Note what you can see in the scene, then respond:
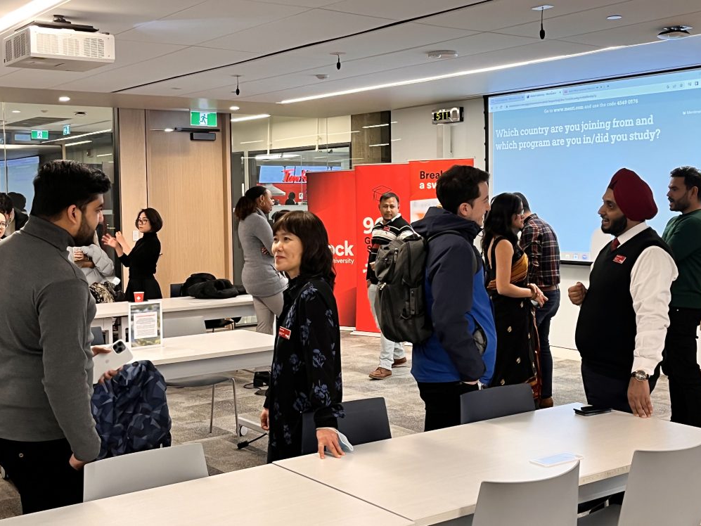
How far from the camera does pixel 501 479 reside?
255cm

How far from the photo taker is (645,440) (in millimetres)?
2925

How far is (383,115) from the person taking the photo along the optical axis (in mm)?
11169

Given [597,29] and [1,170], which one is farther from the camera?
[1,170]

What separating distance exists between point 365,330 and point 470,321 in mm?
6804

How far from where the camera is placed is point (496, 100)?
964cm

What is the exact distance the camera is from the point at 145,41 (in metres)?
5.98

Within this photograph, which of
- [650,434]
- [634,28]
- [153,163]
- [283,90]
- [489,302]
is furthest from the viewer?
[153,163]

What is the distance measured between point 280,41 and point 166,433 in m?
3.83

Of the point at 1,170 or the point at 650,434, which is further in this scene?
the point at 1,170

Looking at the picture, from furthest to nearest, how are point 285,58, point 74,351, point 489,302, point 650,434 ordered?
point 285,58 > point 489,302 > point 650,434 > point 74,351

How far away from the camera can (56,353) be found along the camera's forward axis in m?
2.38

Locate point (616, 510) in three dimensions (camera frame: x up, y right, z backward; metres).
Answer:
(-0.96, 1.03, -3.11)

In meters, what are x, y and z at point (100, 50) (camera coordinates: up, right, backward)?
(1.41, -1.66, -5.35)

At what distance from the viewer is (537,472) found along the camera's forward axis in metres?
2.61

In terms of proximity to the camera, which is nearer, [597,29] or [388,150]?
[597,29]

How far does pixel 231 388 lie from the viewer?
733 centimetres

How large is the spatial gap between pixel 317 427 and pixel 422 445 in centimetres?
41

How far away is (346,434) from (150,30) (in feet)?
12.2

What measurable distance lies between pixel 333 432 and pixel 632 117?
6.62 m

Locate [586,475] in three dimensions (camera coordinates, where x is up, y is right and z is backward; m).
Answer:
(-0.68, 0.75, -2.57)

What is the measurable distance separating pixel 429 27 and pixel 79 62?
7.92 ft

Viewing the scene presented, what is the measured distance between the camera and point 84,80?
25.4 ft
